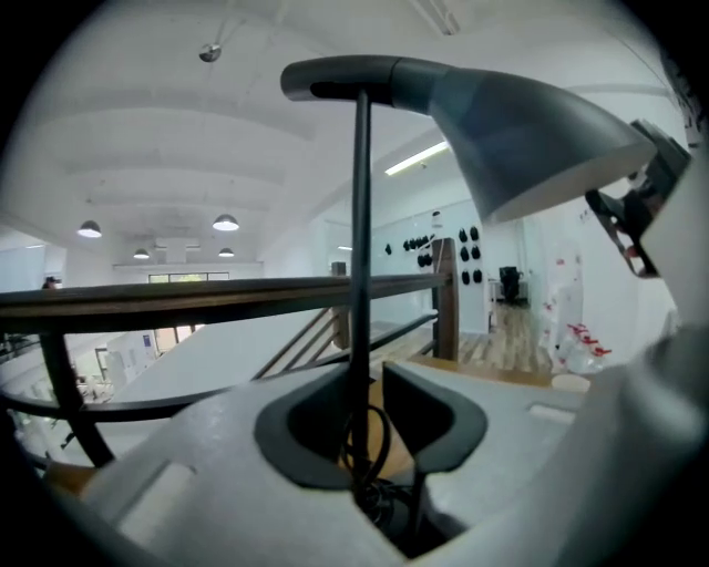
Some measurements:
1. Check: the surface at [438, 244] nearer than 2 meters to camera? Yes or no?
yes
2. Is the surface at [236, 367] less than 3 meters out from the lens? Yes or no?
yes
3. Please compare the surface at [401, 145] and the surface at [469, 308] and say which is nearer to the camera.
the surface at [401, 145]
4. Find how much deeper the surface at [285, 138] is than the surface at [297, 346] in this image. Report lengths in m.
approximately 0.64 meters
